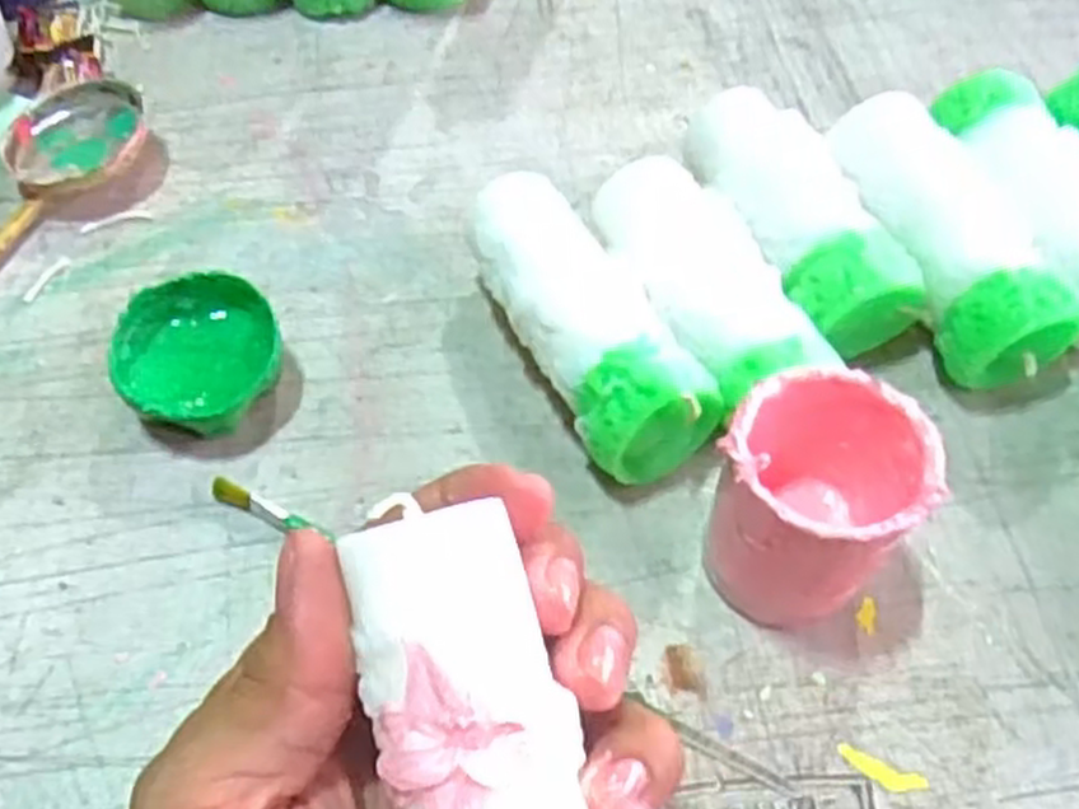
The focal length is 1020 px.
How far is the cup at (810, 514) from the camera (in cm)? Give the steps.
Edges: (802, 367), (802, 626)
Physical span ≈ 7.0 cm
Apparent span = 626 - 367 = 259 px
Depth = focal length * physical span / apparent span = 1020 * 7.0 / 259 = 27.6 cm
